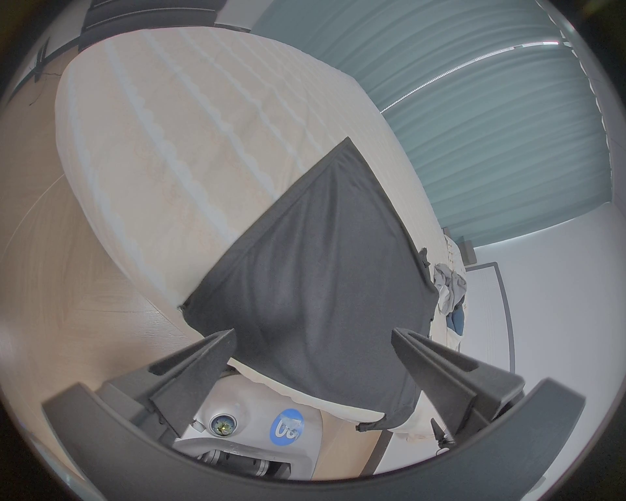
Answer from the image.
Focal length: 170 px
> What's the distance from my viewpoint to the spot at pixel x=439, y=150 in m?
approximately 1.13 m
> What's the distance from my viewpoint to the spot at pixel x=260, y=218 in m?
approximately 0.17 m
> What's the distance from my viewpoint to the spot at pixel x=162, y=222 in m?
approximately 0.11 m
> What's the distance from my viewpoint to the spot at pixel x=203, y=348 in m?
approximately 0.06 m
> What's the distance from my viewpoint to the spot at pixel x=421, y=150 in m?
approximately 1.21 m
> What's the distance from my viewpoint to the spot at pixel x=441, y=235 in m?
approximately 1.17 m
> i need the depth for the spot at pixel x=309, y=341
In m, please.
approximately 0.17 m
